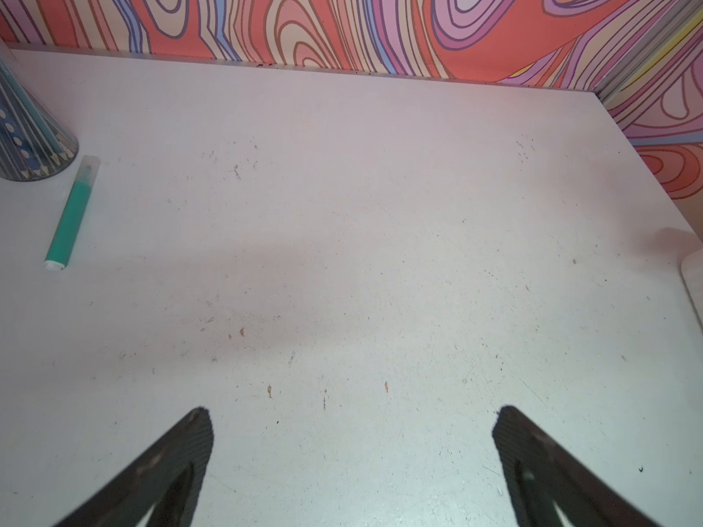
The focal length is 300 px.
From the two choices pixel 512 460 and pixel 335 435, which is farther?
pixel 335 435

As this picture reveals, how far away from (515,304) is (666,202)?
1.436 feet

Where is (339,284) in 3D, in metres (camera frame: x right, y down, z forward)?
(-0.015, 0.024, 0.355)

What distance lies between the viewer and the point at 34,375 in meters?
0.262

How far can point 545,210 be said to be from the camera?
1.579 feet

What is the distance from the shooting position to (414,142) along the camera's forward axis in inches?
19.01

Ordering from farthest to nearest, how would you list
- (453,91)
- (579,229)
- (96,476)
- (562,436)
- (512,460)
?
(453,91) → (579,229) → (562,436) → (96,476) → (512,460)

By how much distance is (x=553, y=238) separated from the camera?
18.08 inches

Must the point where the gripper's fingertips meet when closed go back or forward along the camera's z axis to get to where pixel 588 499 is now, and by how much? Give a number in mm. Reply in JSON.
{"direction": "back", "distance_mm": 35}

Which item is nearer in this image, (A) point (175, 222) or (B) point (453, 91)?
(A) point (175, 222)

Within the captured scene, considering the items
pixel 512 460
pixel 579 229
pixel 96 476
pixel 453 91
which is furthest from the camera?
pixel 453 91

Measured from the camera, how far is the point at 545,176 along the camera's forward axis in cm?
51.4

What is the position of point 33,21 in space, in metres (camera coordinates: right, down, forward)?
(-0.445, -0.317, 0.403)

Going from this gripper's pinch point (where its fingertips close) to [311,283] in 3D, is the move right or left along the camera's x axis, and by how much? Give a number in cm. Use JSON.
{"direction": "left", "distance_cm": 4.7}

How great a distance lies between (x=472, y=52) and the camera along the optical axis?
575 mm

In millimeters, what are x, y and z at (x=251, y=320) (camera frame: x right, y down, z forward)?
(-108, 58, 318)

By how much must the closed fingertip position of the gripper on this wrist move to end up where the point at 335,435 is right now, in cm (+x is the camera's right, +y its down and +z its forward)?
(-1.5, 10.9, 19.5)

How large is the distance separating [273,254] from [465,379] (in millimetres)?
263

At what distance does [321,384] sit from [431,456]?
0.426 feet

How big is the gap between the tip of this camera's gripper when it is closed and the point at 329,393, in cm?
22.3

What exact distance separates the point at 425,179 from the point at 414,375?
0.891 feet

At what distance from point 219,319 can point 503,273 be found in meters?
0.369

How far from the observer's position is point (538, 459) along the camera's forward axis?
0.075 m

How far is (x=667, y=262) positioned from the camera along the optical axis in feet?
1.605

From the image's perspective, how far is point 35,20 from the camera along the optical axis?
15.84 inches

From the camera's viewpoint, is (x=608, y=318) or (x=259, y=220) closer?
(x=259, y=220)

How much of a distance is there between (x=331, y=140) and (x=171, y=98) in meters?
0.234
